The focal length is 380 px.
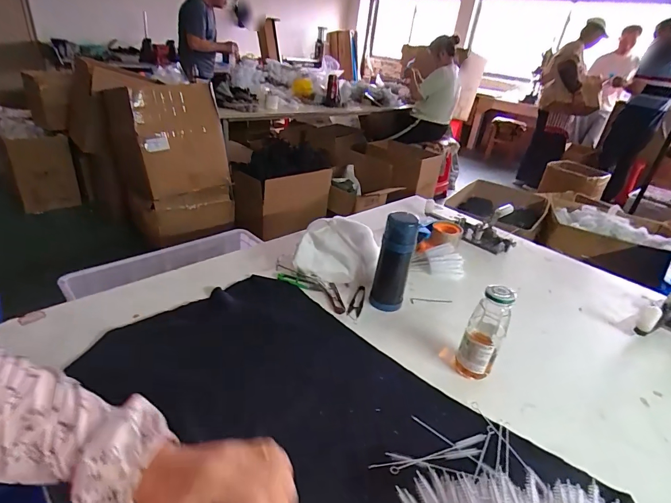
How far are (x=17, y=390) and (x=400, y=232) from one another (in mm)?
565

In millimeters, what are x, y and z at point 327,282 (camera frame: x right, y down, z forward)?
(-17, 68, 826)

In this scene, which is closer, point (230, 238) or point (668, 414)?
point (668, 414)

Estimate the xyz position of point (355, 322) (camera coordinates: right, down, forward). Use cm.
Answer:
(3.8, 13.7, 73.0)

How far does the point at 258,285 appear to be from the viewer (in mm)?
796

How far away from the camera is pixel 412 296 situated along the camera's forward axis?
2.704 ft

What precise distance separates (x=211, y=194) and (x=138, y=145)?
394 millimetres

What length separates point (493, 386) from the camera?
0.621 meters

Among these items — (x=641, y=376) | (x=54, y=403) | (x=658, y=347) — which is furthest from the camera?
(x=658, y=347)

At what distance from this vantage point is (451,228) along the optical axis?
1054 mm

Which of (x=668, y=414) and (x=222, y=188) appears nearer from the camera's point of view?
(x=668, y=414)

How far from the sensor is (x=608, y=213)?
1865 millimetres

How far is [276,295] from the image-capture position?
0.765m

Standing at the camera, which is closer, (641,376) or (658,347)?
(641,376)

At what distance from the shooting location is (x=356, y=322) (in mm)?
730

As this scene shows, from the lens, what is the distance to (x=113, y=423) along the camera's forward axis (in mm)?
322

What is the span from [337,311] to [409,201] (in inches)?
26.80

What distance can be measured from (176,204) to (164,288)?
1330 millimetres

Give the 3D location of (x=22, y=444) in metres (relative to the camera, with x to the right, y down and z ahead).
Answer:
(-0.257, 0.158, 0.311)

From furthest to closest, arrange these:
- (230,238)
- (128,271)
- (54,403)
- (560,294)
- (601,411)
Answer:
(230,238), (128,271), (560,294), (601,411), (54,403)

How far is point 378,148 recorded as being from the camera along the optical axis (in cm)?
270.8

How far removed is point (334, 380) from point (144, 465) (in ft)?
1.062

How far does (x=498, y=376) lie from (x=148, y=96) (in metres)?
1.802
